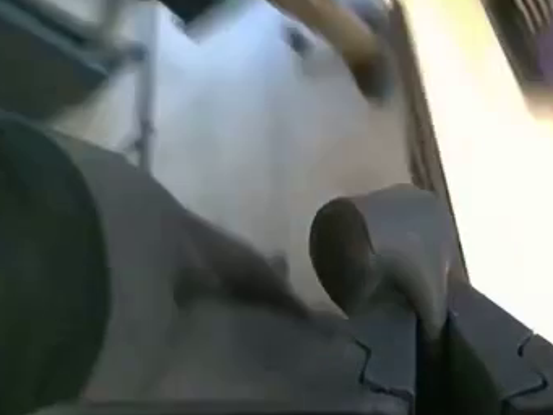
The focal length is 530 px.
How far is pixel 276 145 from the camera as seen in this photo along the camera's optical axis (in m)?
1.75

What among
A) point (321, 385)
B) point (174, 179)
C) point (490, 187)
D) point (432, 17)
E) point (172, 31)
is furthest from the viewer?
point (172, 31)

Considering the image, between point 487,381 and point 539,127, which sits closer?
point 487,381

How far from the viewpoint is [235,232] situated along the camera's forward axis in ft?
5.84

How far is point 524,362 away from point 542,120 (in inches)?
13.39

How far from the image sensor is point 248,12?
2049 millimetres

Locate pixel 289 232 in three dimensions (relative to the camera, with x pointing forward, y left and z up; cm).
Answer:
(162.1, -4.7, -7.6)

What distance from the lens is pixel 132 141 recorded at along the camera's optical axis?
2363 mm

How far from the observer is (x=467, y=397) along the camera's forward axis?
0.226 ft

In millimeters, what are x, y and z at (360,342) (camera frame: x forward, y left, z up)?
(71, -12, -18)

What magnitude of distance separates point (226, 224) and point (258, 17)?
0.79m

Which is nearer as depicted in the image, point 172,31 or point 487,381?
point 487,381

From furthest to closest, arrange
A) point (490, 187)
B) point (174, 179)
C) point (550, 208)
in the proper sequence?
point (174, 179) → point (490, 187) → point (550, 208)

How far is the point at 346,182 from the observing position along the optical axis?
4.972ft

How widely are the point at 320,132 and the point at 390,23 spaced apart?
3.828 ft

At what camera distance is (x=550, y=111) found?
1.143 ft

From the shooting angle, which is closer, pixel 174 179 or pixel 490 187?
pixel 490 187

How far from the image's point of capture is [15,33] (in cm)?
246.6

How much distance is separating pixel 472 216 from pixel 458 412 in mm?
319

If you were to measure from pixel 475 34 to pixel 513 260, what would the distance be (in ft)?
0.62

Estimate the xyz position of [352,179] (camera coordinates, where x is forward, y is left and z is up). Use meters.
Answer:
(1.505, -0.223, 0.082)

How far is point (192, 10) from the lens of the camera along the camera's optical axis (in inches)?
25.66

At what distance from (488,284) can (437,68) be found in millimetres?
187
